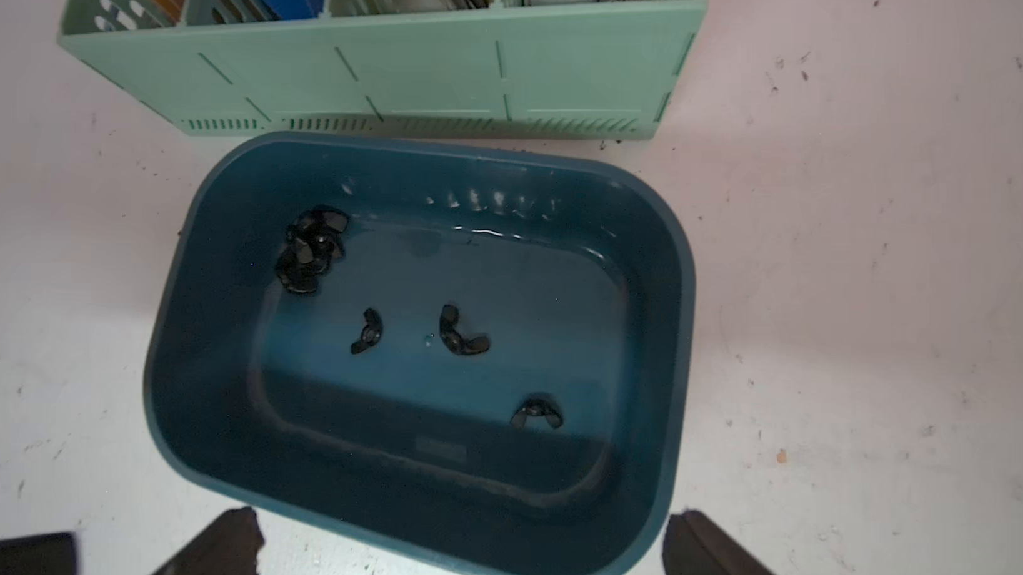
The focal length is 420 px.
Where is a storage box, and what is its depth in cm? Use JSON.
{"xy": [685, 337], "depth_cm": 16.4}
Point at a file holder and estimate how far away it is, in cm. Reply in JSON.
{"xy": [411, 79], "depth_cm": 22.7}
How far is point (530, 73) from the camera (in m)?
0.21
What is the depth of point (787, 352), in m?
0.22
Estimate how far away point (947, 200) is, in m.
0.21
